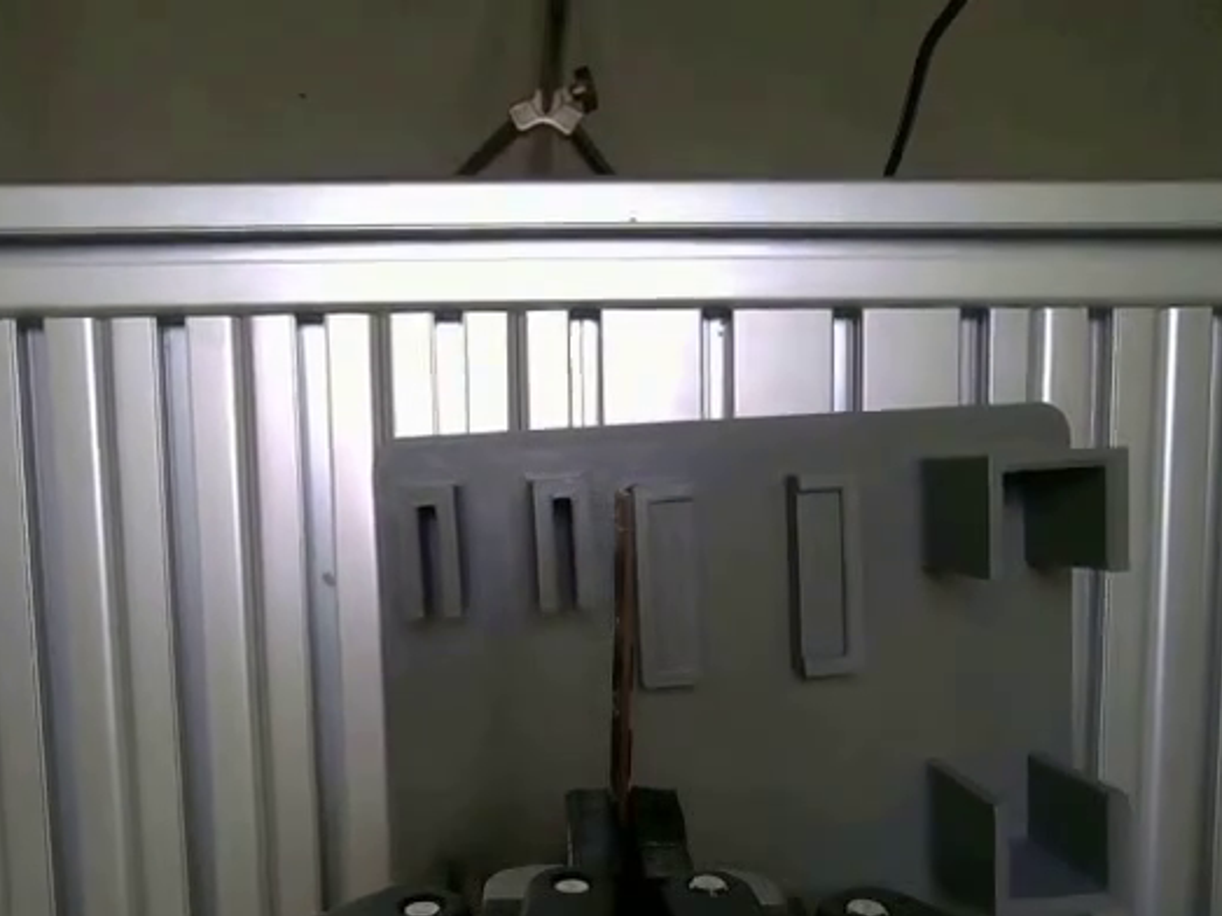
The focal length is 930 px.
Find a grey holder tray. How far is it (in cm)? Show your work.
Location: (853, 578)
Endpoints: (387, 667), (1070, 663)
Size in the image = √((1070 − 387)² + (667 − 663)²) = 683 px
Physical size ≈ 20.7 cm
Depth = focal length × physical size ÷ size in the image = 930 × 20.7 ÷ 683 = 28.2 cm
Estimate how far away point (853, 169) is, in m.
1.031
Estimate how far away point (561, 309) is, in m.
0.270
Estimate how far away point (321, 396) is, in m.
0.269
